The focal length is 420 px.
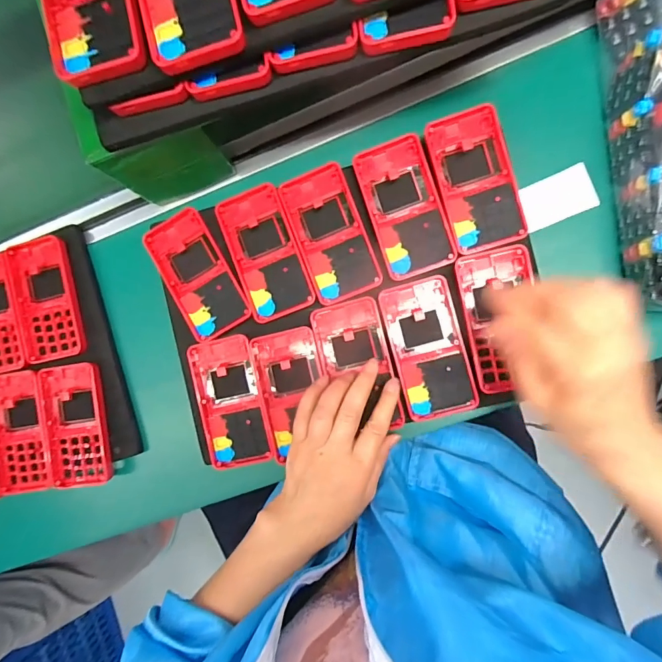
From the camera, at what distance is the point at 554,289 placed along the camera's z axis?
0.275m

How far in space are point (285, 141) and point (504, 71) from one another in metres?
0.223

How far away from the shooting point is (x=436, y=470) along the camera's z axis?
42.9 cm

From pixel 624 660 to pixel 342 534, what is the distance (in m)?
0.199

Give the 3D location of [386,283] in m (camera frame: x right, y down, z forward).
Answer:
(0.050, -0.042, 0.384)

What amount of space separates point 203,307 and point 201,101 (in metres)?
0.172

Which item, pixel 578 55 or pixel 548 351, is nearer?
pixel 548 351

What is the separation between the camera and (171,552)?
1214 millimetres

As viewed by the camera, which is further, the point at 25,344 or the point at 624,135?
the point at 25,344

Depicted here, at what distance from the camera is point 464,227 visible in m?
0.380

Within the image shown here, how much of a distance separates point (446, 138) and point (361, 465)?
0.297m

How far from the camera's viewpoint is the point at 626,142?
0.359m

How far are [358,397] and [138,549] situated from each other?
3.204 ft

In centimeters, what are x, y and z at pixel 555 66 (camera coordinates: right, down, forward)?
(21.2, -24.9, 41.5)

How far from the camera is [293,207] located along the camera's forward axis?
40.0 centimetres

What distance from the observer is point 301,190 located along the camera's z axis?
0.402 m

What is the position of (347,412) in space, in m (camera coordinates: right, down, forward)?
(0.013, 0.066, 0.337)

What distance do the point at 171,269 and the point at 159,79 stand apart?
16.7cm

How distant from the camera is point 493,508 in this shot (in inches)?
16.64

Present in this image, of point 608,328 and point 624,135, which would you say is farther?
point 624,135

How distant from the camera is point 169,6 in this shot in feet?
0.935

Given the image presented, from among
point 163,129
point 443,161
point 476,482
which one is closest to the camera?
point 163,129

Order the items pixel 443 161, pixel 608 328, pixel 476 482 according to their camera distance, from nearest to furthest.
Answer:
pixel 608 328
pixel 443 161
pixel 476 482
